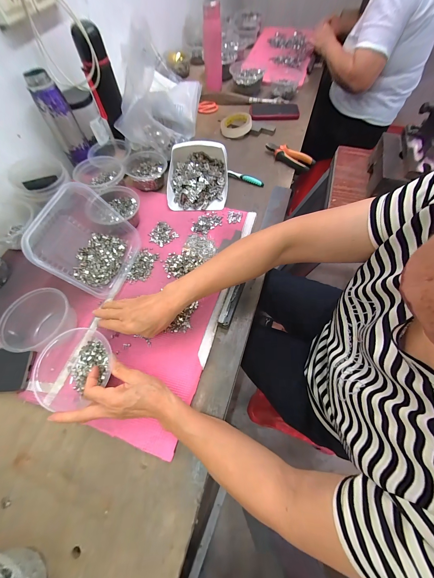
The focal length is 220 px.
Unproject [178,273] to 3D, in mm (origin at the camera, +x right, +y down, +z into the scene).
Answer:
(-83, -33, 474)

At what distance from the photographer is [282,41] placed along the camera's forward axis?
40.68 inches

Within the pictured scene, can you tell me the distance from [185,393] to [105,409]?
4.75 inches

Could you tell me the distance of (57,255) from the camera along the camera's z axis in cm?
43.4

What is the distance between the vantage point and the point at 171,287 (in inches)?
14.39

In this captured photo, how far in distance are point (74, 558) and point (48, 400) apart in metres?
0.208

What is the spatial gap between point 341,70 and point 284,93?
56.4 cm

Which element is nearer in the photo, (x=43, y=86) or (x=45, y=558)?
(x=45, y=558)

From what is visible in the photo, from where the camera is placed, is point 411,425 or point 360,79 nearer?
point 411,425

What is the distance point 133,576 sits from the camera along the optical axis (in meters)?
0.285

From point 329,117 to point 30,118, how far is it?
1.140 meters

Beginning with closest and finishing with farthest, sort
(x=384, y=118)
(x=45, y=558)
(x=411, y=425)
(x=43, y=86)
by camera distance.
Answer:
(x=411, y=425) → (x=45, y=558) → (x=43, y=86) → (x=384, y=118)

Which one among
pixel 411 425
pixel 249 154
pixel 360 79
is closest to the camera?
pixel 411 425

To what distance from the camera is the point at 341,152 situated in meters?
0.727

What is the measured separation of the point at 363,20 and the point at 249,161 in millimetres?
685

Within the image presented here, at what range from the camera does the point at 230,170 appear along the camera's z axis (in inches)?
24.39

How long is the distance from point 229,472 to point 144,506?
13.8 centimetres

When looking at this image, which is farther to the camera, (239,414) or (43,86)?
(239,414)

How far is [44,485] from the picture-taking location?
334mm

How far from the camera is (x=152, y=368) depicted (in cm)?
39.5

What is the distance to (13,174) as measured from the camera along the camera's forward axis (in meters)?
0.495

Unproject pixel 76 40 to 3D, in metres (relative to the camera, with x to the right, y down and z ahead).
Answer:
(-0.313, -0.556, 0.496)

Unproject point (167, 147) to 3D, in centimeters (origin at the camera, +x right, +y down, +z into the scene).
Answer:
(-13.6, -38.8, 60.6)
